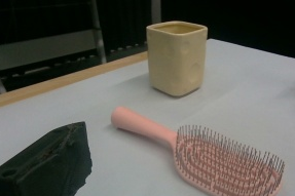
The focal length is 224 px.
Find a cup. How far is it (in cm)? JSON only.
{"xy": [176, 57], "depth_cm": 34.9}
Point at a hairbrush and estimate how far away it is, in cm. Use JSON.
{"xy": [217, 159], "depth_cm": 26.0}
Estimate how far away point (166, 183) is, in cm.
24.4
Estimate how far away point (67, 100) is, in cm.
38.2
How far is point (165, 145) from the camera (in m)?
0.29
